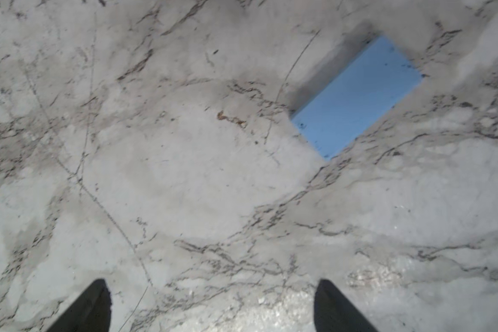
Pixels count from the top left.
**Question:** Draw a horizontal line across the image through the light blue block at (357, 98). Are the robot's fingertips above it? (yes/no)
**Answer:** no

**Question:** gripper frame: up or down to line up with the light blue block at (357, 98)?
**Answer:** up

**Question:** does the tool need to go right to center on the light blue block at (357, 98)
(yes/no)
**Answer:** yes

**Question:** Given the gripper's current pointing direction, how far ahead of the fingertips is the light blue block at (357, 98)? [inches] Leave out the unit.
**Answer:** 3.0

